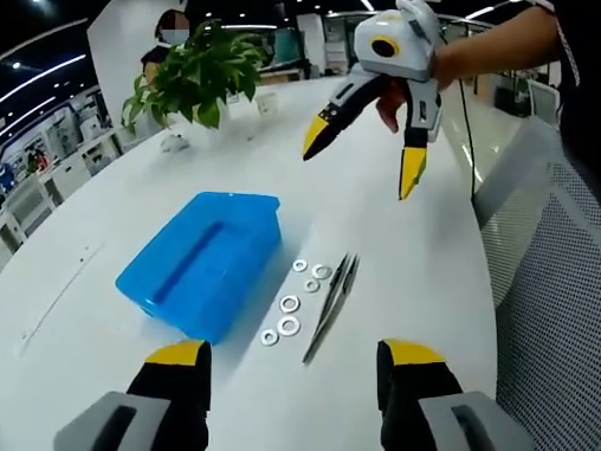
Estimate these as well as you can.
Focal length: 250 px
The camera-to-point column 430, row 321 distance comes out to 0.6 feet.
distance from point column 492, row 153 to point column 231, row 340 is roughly 8.8 feet
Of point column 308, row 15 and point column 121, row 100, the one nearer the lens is point column 121, row 100.
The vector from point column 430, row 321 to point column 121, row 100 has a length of 15.2 feet.
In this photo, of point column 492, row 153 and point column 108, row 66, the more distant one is point column 108, row 66.
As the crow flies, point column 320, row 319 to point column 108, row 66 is 15.5 feet.
